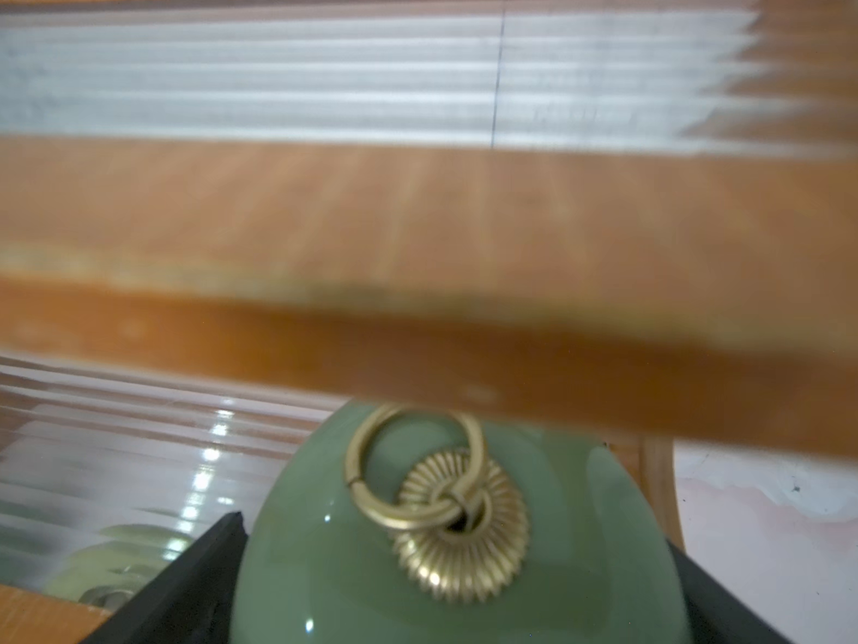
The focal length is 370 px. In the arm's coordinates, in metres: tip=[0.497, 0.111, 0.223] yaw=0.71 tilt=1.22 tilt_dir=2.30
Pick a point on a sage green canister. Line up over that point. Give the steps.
Sage green canister: at (614, 569)
Going straight down, the gripper lands at: (436, 625)
Gap right in the image ≈ 0.032 m
Gap up in the image ≈ -0.015 m (measured parallel to the ground, though from here the point appears above the landing spot)
Image right, in the arm's axes = (cos(yaw), sin(yaw)) = (cos(0.71), sin(0.71)) = (0.758, 0.652)
Image up, in the arm's axes = (-sin(yaw), cos(yaw)) = (-0.652, 0.758)
Move = gap right * image right + gap up * image up = 0.032 * (0.758, 0.652) + (-0.015) * (-0.652, 0.758) = (0.034, 0.009) m
Target = tip + move = (0.497, 0.111) + (0.034, 0.009) = (0.531, 0.120) m
Length of the move = sqrt(0.034^2 + 0.009^2) = 0.035 m
Lined up to begin with (within 0.02 m)? 0.035 >= 0.02, so no
